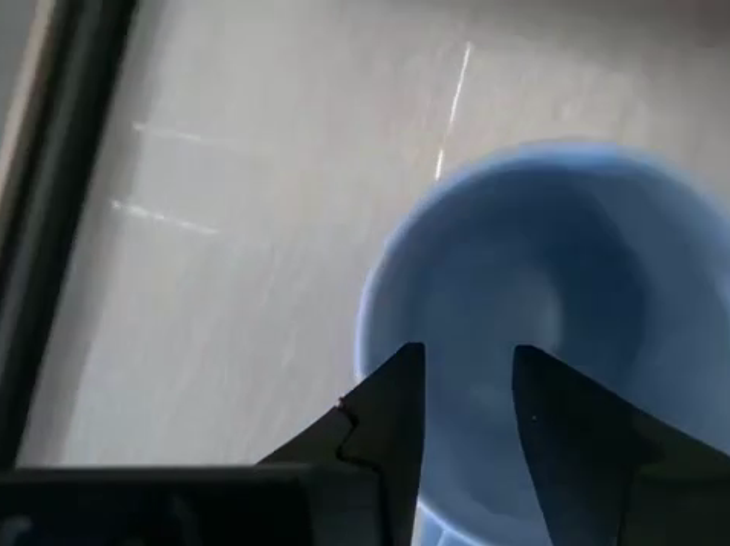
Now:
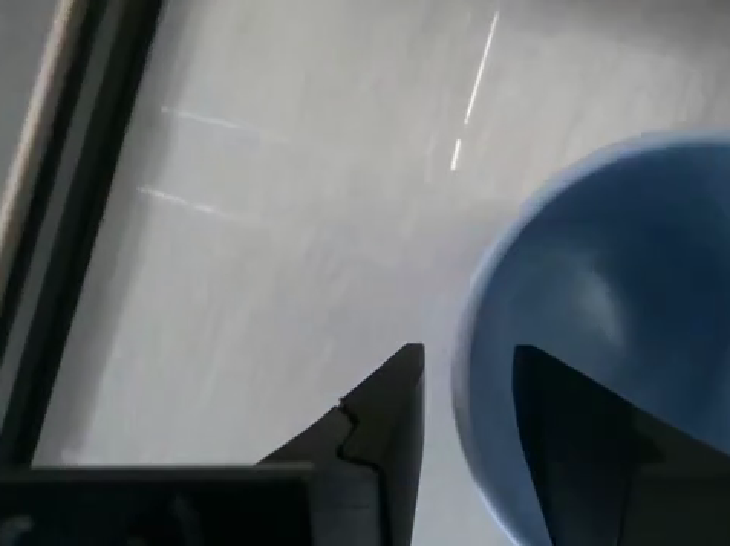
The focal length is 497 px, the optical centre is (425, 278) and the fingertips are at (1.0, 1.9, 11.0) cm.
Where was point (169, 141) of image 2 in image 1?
[140, 157]
